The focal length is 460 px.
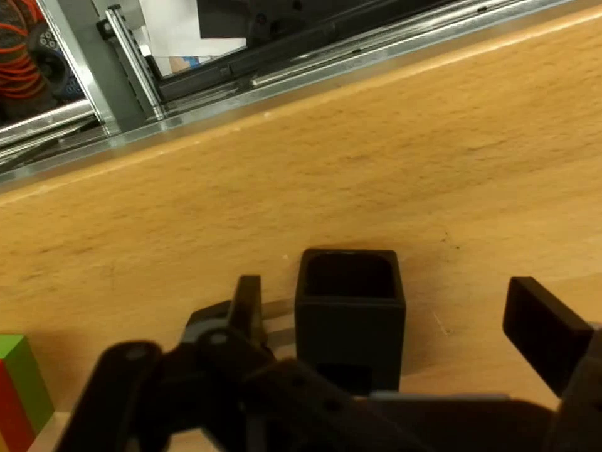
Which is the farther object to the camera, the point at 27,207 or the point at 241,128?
the point at 27,207

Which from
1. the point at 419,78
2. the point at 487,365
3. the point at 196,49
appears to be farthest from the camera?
the point at 196,49

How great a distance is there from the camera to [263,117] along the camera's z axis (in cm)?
19.8

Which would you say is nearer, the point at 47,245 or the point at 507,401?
the point at 507,401

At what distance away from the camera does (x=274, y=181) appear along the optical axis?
0.688ft

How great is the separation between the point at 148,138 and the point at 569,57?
19.1cm

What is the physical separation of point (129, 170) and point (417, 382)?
189mm

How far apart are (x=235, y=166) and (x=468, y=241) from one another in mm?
113

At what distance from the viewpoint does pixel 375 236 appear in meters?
0.218

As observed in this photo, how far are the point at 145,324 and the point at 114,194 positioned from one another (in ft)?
0.255

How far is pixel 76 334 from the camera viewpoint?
0.862ft

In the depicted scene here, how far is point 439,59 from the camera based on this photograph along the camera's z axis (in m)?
0.183

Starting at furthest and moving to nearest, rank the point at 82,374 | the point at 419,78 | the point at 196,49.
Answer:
the point at 196,49 > the point at 82,374 > the point at 419,78

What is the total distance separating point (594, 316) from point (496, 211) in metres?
0.080

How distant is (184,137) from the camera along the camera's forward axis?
208mm

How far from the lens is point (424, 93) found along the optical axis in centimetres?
18.7

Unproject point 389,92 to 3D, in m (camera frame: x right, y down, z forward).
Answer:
(0.036, -0.054, 0.188)

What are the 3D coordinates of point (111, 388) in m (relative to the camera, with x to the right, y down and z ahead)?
(-0.039, 0.034, 0.095)

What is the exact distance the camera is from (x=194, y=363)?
11.2 cm

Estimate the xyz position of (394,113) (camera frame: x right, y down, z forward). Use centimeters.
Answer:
(3.9, -4.7, 19.2)

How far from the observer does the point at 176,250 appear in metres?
0.231

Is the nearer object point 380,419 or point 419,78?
point 380,419

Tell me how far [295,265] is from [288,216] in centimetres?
2.7
